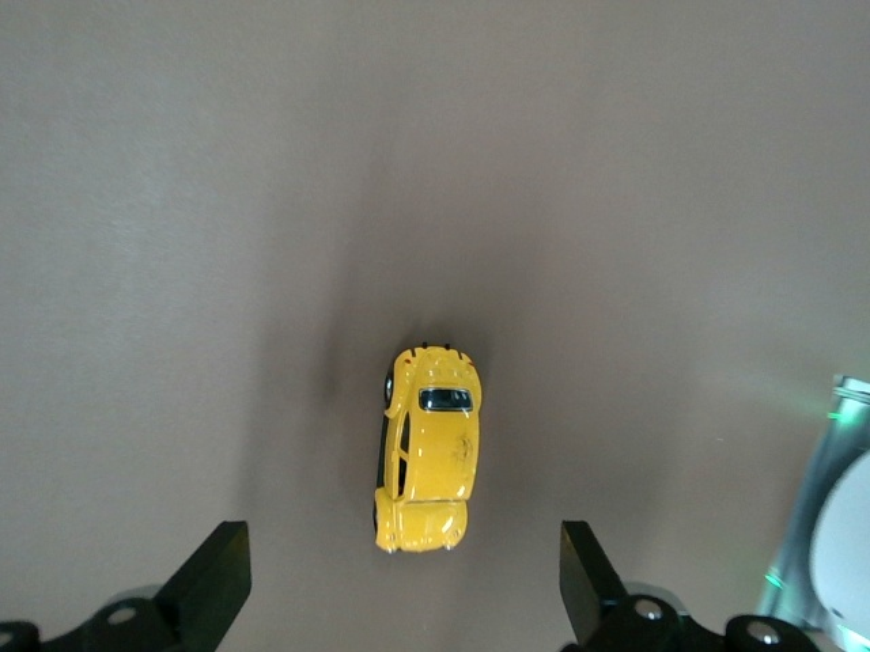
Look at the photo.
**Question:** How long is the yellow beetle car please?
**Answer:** 10.1cm.

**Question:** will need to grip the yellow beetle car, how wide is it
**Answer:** 4.7cm.

